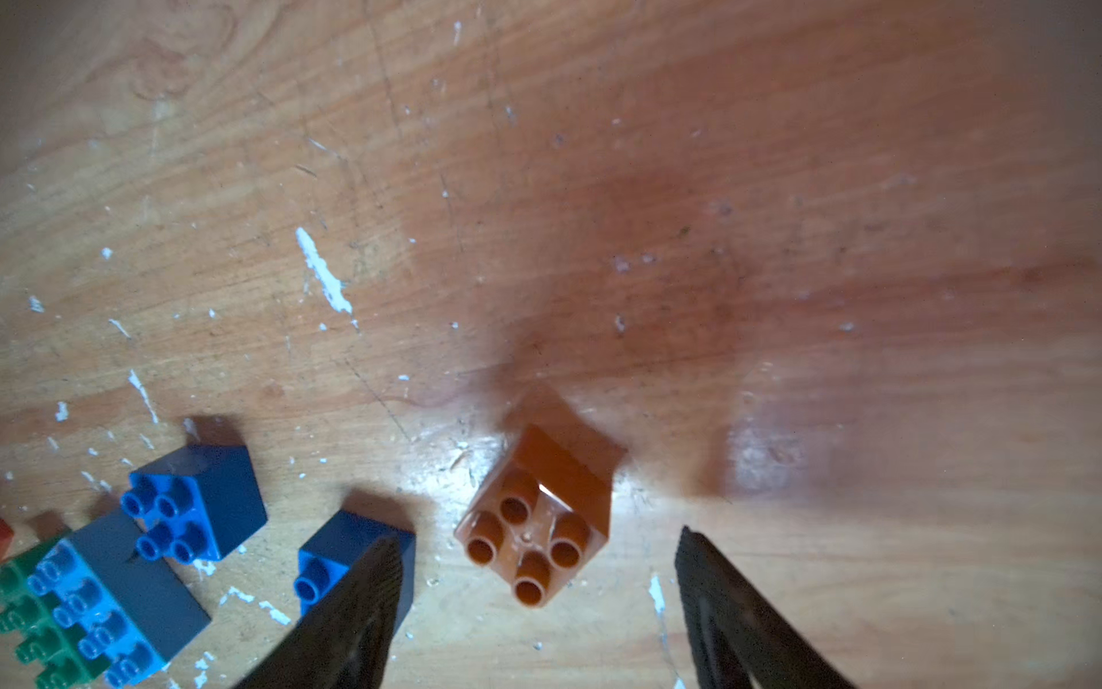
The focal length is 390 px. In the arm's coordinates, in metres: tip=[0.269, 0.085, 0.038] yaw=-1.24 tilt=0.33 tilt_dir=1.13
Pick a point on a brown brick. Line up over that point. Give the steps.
Brown brick: at (532, 518)
Spot straight below the gripper: (546, 542)
Error right in the picture ≈ -0.003 m
Error up in the picture ≈ 0.005 m
Picture right, in the arm's axes = (cos(yaw), sin(yaw)) = (cos(-1.24), sin(-1.24)) = (0.325, -0.946)
Picture up, in the arm's axes = (-sin(yaw), cos(yaw)) = (0.946, 0.325)
Move = error right * picture right + error up * picture up = -0.003 * (0.325, -0.946) + 0.005 * (0.946, 0.325) = (0.004, 0.004) m
Goal = tip + move = (0.269, 0.085) + (0.004, 0.004) = (0.273, 0.089) m
Distance to move = sqrt(0.004^2 + 0.004^2) = 0.006 m
Lined up already (within 0.02 m)? 0.006 < 0.02, so yes
